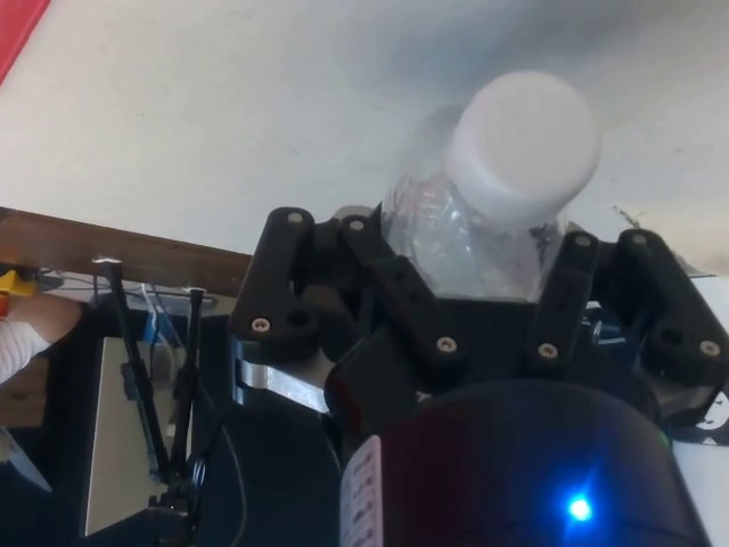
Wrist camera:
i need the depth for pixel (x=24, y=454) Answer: about 325.3 centimetres
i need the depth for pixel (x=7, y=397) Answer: about 320.1 centimetres
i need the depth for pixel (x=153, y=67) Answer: about 30.5 centimetres
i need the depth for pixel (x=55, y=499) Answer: about 338.7 centimetres
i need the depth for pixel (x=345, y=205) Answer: about 50.2 centimetres
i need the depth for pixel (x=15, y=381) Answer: about 322.2 centimetres
